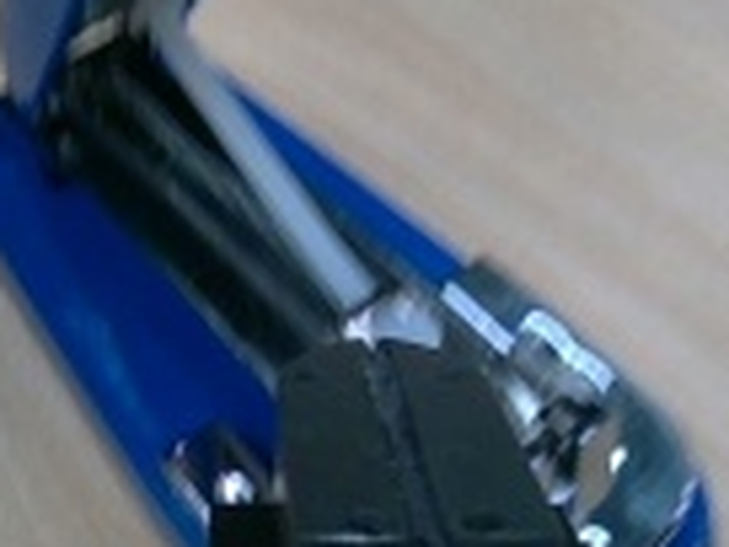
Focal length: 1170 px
Relative to the camera, the surface at 597,426 sits at a depth of 137 millimeters.
Between the surface at 13,528 and the surface at 586,93, the nearer to the camera turns out to be the surface at 13,528.
The camera depth at the surface at 211,34 is 228 millimeters.
